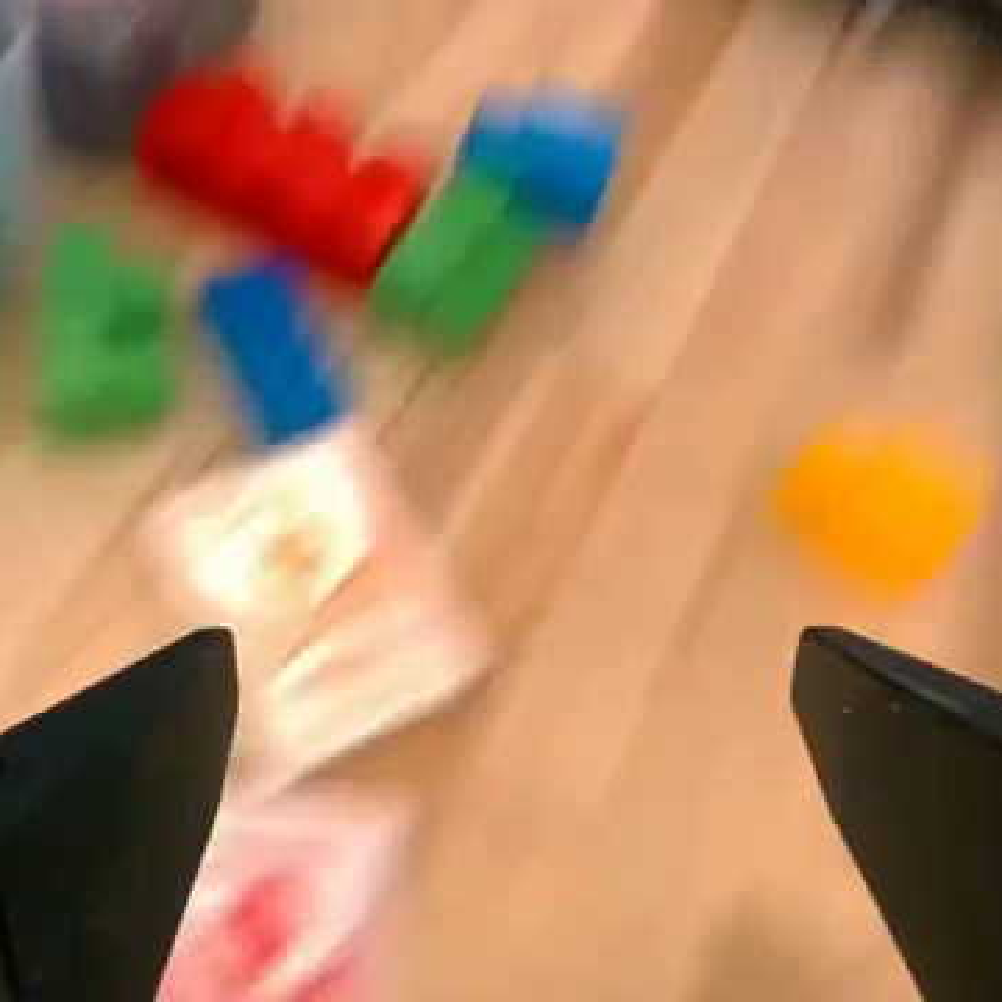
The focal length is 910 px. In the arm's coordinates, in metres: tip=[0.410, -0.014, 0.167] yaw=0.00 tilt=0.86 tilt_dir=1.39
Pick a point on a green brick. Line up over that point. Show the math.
Green brick: at (104, 388)
Going straight down, the gripper lands at: (369, 845)
Error right in the picture ≈ -0.088 m
Error up in the picture ≈ 0.125 m
Picture right, in the arm's axes = (cos(yaw), sin(yaw)) = (cos(0.00), sin(0.00)) = (1.000, 0.000)
Picture up, in the arm's axes = (-sin(yaw), cos(yaw)) = (0.000, 1.000)
Move = error right × picture right + error up × picture up = -0.088 × (1.000, 0.000) + 0.125 × (0.000, 1.000) = (-0.088, 0.125) m
New position = tip + move = (0.410, -0.014) + (-0.088, 0.125) = (0.322, 0.111) m
Distance to move = √((-0.088)² + 0.125²) = 0.153 m
Lined up to begin with (within 0.02 m)? 0.153 ≥ 0.02, so no
